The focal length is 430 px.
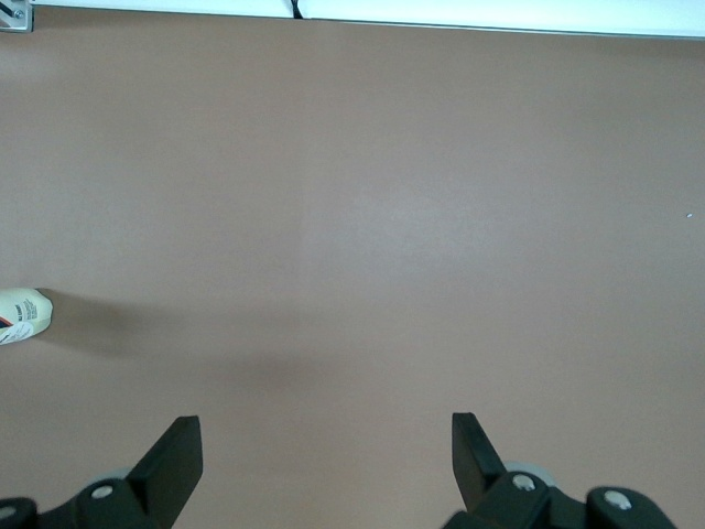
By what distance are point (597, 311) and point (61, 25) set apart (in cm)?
90.1

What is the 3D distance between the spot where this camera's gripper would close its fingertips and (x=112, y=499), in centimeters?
7.9

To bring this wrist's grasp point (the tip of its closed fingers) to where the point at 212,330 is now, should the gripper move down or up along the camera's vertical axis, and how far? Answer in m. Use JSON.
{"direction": "down", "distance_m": 0.034}

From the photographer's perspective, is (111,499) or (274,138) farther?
(274,138)

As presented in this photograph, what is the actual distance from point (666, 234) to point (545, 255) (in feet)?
0.628

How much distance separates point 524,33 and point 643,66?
7.43 inches

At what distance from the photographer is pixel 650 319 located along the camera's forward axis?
64.4cm

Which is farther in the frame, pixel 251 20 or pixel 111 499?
pixel 251 20

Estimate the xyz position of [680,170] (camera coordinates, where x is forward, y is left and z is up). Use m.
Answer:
(0.643, -0.495, 0.146)

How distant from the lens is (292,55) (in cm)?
62.7

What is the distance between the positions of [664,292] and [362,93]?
0.549 metres

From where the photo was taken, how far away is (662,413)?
25.43 inches

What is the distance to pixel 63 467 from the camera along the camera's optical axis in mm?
618

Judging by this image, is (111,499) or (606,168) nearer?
(111,499)

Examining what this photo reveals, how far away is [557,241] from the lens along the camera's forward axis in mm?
640

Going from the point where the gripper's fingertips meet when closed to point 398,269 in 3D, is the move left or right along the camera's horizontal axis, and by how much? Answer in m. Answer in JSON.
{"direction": "right", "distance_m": 0.074}

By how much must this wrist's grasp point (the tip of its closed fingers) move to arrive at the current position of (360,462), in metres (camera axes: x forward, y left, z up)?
(0.470, -0.019, -0.233)

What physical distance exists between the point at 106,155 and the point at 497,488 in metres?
0.688

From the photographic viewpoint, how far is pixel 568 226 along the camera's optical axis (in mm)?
640

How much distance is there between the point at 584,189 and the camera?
25.20 inches

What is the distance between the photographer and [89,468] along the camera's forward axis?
24.39 inches

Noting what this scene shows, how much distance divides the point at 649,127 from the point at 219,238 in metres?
0.668

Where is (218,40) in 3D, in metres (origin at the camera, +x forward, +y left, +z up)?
(0.624, 0.202, 0.333)

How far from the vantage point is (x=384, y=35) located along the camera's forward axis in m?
0.630

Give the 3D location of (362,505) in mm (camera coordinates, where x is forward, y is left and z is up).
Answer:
(634, -11, -358)
